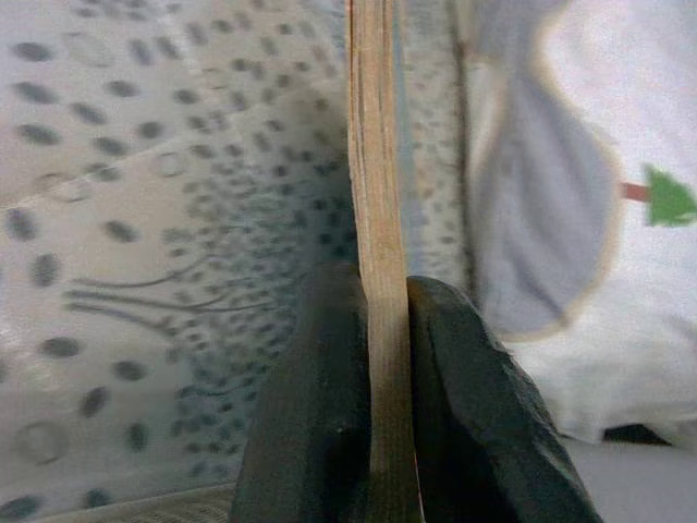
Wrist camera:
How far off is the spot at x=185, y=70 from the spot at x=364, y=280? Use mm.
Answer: ~98 mm
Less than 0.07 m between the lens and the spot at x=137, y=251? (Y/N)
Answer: N
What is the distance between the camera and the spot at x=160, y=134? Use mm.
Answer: The camera is 125 mm from the spot at x=160, y=134.
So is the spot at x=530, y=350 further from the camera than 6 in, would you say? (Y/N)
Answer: Y
